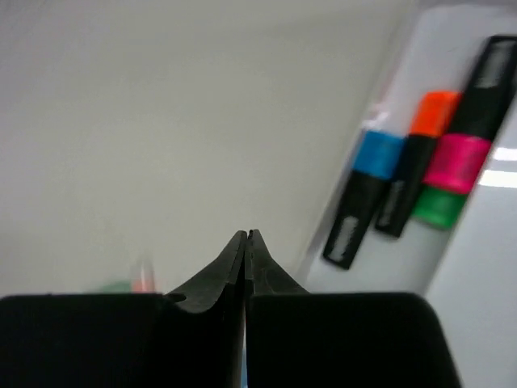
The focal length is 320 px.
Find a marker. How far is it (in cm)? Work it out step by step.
Position in the image: (380, 151)
Edges: (336, 264), (386, 133)
Size in the image = √((386 - 336)² + (264 - 133)²) = 140 px
Real size ≈ 10.2 cm
Depth = focal length · real size / size in the image = 320 · 10.2 / 140 = 23.3 cm
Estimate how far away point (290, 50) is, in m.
0.289
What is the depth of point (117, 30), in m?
0.395
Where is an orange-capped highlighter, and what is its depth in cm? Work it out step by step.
Position in the image: (437, 107)
Edges: (384, 232), (443, 91)
Size in the image = √((443 - 384)² + (232 - 91)²) = 153 px
Real size ≈ 10.3 cm
Depth = focal length · real size / size in the image = 320 · 10.3 / 153 = 21.5 cm
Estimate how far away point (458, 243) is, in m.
0.212
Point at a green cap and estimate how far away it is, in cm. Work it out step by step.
Position in the image: (439, 208)
Edges: (430, 224), (445, 191)
Size in the image = √((445 - 430)² + (224 - 191)²) = 36 px
Real size ≈ 2.4 cm
Depth = focal length · real size / size in the image = 320 · 2.4 / 36 = 21.3 cm
